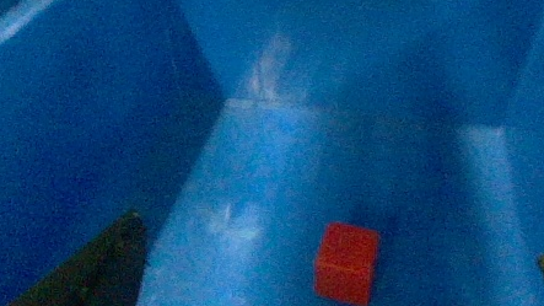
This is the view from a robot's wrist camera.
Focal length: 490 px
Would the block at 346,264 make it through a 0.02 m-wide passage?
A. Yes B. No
B

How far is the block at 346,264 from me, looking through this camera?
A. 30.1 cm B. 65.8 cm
A

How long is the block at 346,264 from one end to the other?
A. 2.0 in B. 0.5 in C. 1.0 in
A

